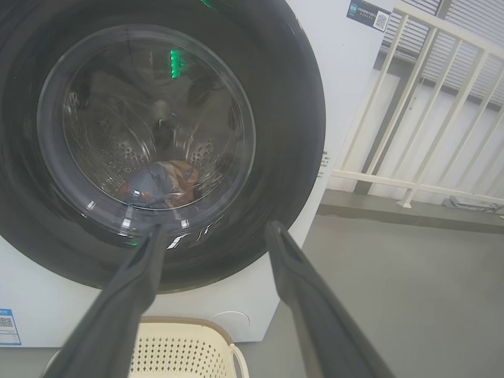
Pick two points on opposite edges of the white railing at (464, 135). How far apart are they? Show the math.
Actual size ≈ 92.0 cm
Edge pixels: (442, 194), (499, 46)
Size in the image = √((499 - 442)² + (194 - 46)²) = 159 px
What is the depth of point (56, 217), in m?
0.36
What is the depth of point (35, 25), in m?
0.26
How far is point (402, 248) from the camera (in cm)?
129.6
